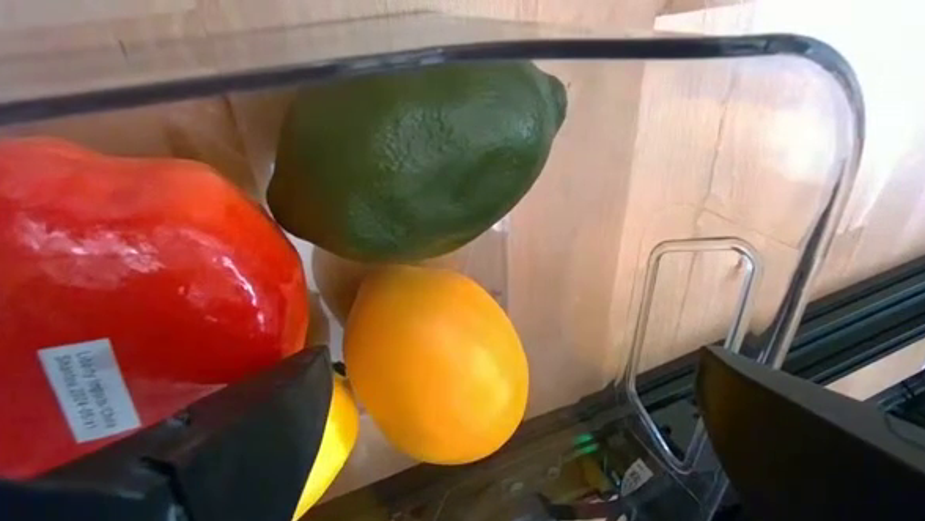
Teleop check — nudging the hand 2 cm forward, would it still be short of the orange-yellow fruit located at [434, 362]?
yes
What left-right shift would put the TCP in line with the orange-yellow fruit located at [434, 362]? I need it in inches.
left by 0.8 in
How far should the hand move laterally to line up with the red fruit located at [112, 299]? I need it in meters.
left by 0.072 m
